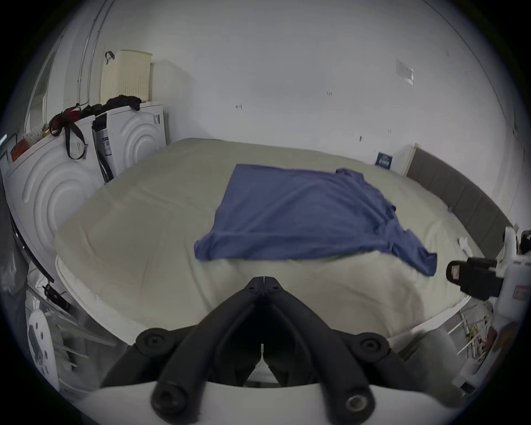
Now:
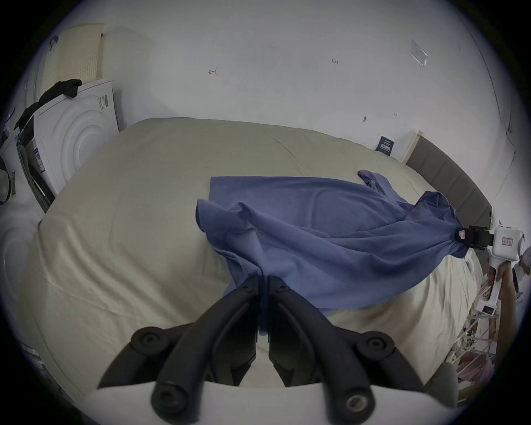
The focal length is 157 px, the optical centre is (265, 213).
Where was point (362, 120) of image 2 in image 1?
[358, 139]
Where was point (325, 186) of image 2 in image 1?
[303, 174]
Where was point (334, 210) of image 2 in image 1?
[304, 184]
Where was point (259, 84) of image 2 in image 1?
[273, 116]
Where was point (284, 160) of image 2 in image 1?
[282, 164]
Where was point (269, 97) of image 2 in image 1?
[280, 125]
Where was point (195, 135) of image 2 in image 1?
[226, 149]
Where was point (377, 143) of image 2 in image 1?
[375, 159]
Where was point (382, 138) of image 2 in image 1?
[380, 154]
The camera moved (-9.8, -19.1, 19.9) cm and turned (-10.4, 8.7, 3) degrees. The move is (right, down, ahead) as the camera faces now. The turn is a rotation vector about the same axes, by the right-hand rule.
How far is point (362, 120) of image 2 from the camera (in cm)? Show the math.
In image 1: (358, 139)
Lens distortion: too large to triangulate
Depth: about 81.2 cm
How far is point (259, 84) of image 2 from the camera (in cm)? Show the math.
In image 1: (273, 116)
Lens distortion: too large to triangulate
Depth: about 65.6 cm
